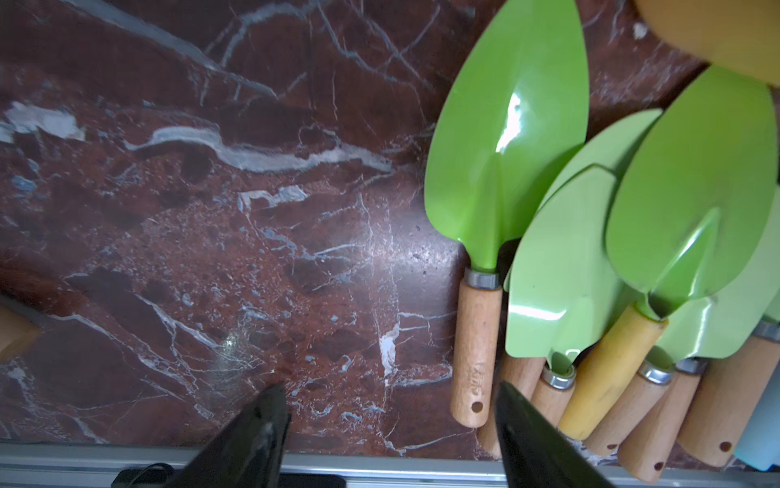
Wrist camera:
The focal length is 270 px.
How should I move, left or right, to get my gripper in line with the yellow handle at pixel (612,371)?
Right

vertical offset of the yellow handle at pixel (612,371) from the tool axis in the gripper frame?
Down: 4.4 cm

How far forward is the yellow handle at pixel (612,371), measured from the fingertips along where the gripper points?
About 4.6 cm

